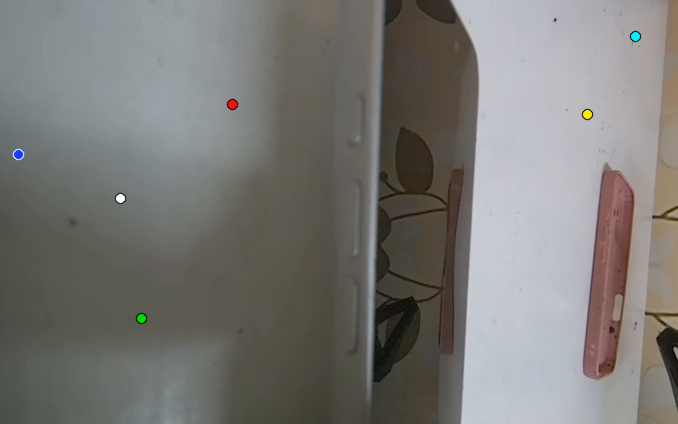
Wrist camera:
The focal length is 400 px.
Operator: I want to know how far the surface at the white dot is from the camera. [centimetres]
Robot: Around 6.7 cm
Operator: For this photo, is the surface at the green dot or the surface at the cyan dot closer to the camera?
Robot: The surface at the green dot
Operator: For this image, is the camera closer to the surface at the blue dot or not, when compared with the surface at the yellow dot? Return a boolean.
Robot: True
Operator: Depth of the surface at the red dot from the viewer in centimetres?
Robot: Around 7.6 cm
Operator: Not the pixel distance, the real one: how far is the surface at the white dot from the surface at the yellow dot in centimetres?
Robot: Around 26.0 cm
